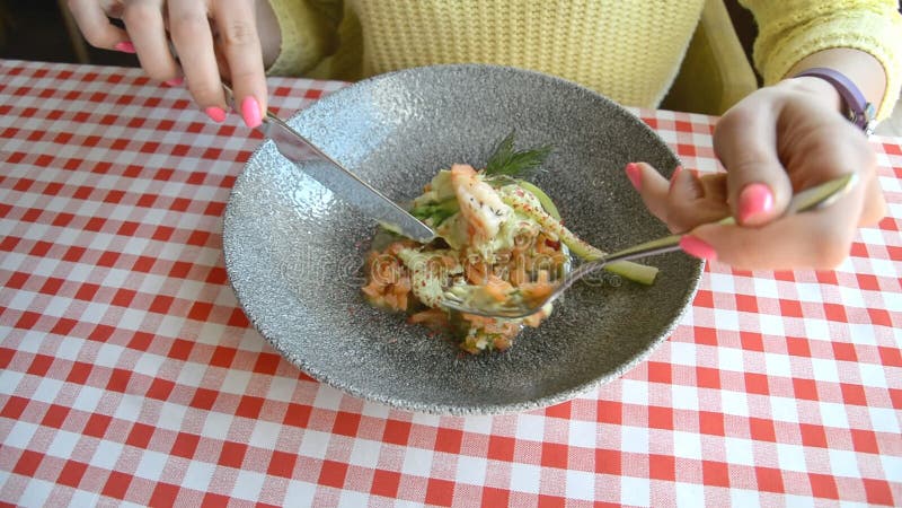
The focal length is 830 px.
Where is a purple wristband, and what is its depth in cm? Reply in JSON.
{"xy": [848, 96], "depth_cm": 44.5}
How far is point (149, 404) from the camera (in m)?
0.448
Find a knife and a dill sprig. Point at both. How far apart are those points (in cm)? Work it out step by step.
Knife: pixel (339, 178), depth: about 47.3 cm
Dill sprig: pixel (515, 159), depth: about 51.0 cm
Difference across the image: about 10.5 cm
Depth difference = 51.0 - 47.3 = 3.7 cm
Distance = sqrt(difference across the image^2 + depth difference^2) = sqrt(10.5^2 + 3.7^2) = 11.1 cm
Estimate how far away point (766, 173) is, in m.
0.350
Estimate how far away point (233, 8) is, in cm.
46.5
